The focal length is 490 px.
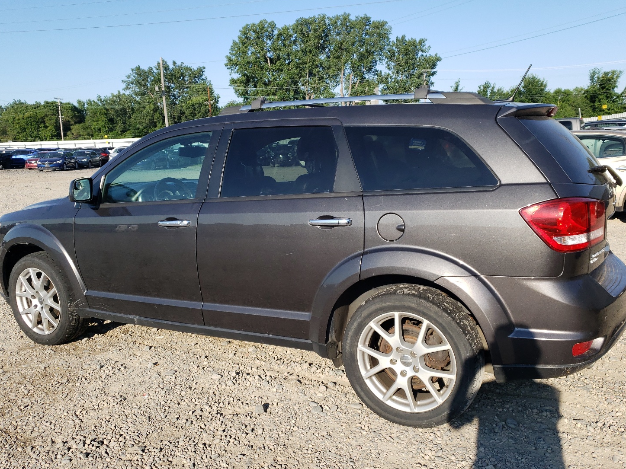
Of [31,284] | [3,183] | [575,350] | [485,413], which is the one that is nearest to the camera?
[575,350]

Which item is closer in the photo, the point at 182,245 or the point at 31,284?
the point at 182,245

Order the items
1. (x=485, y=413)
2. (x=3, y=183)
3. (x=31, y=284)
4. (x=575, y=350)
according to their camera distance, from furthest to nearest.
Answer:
(x=3, y=183)
(x=31, y=284)
(x=485, y=413)
(x=575, y=350)

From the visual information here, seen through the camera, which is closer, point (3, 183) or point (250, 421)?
point (250, 421)

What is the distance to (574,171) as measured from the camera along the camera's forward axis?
2712 millimetres

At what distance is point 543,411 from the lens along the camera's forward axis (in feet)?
10.1

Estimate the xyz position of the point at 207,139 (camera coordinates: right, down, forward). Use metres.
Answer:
(-0.79, -0.71, 3.66)

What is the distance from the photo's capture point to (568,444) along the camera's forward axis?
2743 mm

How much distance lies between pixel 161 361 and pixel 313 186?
198cm

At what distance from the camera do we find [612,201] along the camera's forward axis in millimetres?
3058

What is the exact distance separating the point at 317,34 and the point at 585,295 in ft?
238

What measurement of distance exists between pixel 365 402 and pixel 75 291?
8.45ft

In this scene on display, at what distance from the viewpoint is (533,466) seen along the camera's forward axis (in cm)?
257

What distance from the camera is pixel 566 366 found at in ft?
8.67

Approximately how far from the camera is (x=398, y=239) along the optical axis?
9.35 ft

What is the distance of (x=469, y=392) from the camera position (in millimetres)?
2744

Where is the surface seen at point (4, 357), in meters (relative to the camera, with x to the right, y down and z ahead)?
(-2.57, 1.03, 4.13)

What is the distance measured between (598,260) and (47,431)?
343cm

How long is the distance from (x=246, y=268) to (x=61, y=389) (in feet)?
5.40

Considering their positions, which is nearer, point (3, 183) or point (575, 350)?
point (575, 350)

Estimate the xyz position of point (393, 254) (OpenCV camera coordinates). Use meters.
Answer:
(0.46, 0.12, 2.84)

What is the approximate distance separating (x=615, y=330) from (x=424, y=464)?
1339 millimetres

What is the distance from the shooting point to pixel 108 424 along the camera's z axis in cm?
309
